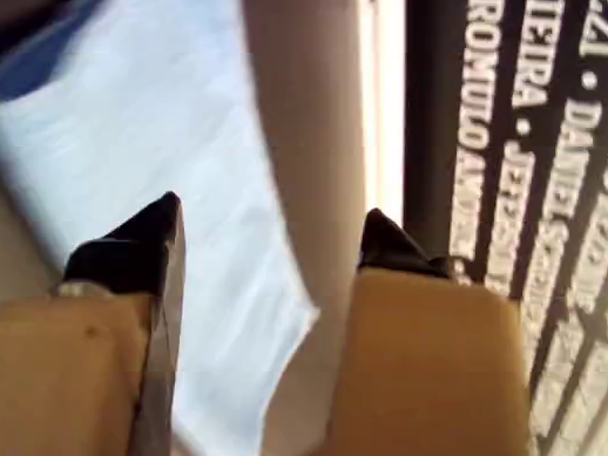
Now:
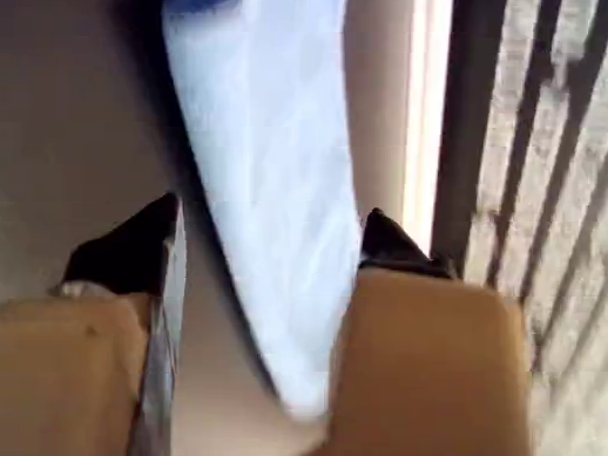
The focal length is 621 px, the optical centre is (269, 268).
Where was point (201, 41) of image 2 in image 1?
[15, 114]
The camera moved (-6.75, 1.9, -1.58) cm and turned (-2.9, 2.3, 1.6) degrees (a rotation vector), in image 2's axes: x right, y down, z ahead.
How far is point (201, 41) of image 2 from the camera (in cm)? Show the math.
Match in image 1: (15, 114)
Lens distortion: small
Without the rotation = (15, 114) rotated by (2.9, -2.3, -1.6) degrees = (-23, 85)
Shift in x = -23 - 201 = -224 px
Pixels from centre = -23 - 269 = -292 px
Depth = (focal length * move right - pixels from centre * move ahead) / shift = (621 * (-6.75) - (-292) * (-1.58)) / (-224) = (-4191.75 - 461.36) / (-224) = -4653.11 / (-224) = 20.8 cm
